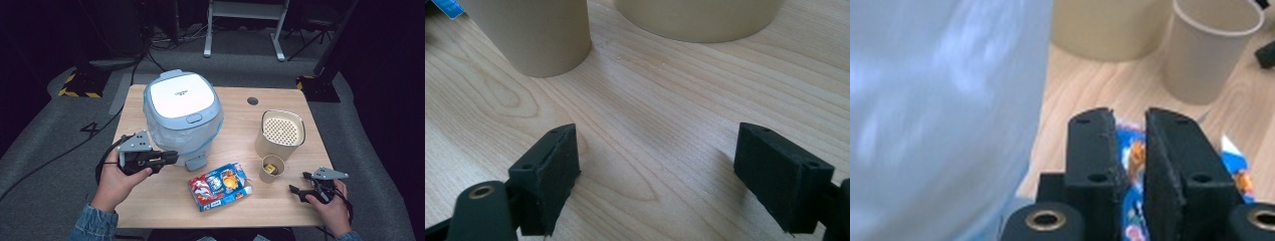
farther from lens, the surface at (1129, 63) or the surface at (859, 74): The surface at (1129, 63).
distance camera to the surface at (1230, 117): 40.8 cm.
closer to camera (the surface at (1168, 237) vs the surface at (1215, 69)): The surface at (1168, 237).
3D distance between the surface at (913, 134) and the surface at (939, 177): 1.6 cm.
